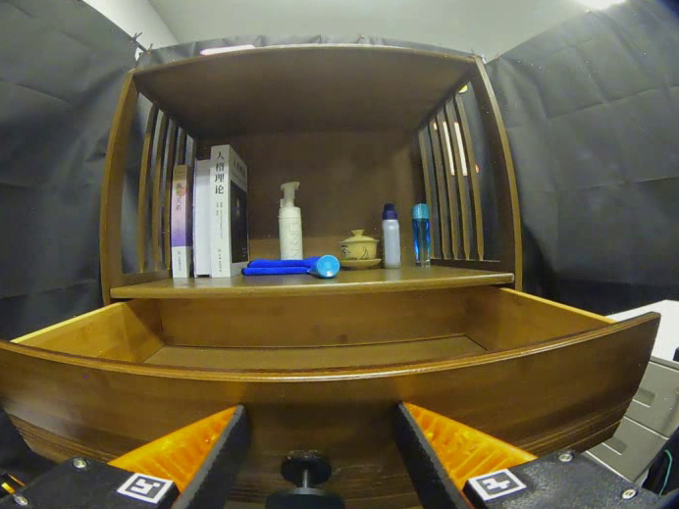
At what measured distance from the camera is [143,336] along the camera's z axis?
378 mm

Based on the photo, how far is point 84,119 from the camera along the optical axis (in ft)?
2.52

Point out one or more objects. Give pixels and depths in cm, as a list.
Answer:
- wooden drawer [309,380]: 13.8 cm
- lidded cup [359,248]: 58.9 cm
- pump bottle [290,223]: 59.7 cm
- counter [427,279]: 36.7 cm

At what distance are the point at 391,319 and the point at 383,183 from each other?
39.4 cm

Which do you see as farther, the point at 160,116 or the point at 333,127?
the point at 333,127

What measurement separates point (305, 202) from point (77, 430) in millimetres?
643

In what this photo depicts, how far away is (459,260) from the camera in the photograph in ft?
1.74

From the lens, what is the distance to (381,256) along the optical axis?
2.035 feet

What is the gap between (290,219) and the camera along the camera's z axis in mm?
597

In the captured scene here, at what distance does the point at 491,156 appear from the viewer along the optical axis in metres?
0.40

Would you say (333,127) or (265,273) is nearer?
(265,273)

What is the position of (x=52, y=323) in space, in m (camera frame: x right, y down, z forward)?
(-0.828, 0.212, 0.631)

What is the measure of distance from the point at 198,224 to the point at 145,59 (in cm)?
132.6

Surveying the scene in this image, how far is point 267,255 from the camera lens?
0.70 meters

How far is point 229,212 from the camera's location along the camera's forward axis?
0.53 m

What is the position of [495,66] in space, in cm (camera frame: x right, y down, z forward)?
(78.8, -108.5, 118.5)

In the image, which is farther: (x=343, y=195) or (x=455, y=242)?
(x=343, y=195)

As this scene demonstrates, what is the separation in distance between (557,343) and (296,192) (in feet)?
2.08
